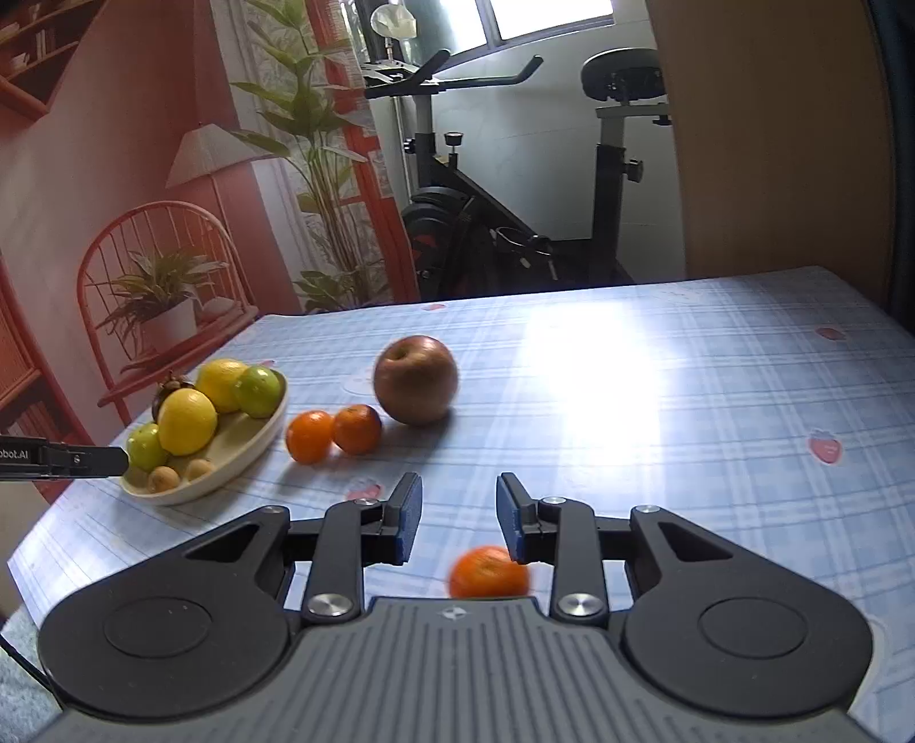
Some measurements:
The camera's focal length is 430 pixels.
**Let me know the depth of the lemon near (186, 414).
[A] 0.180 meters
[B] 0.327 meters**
[B] 0.327 meters

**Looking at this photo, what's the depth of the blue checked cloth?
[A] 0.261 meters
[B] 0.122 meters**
[A] 0.261 meters

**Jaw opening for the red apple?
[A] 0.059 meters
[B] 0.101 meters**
[A] 0.059 meters

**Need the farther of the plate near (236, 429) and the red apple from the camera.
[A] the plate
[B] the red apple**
[A] the plate

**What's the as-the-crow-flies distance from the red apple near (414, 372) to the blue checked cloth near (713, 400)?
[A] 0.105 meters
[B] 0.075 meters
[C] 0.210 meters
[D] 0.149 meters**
[C] 0.210 meters

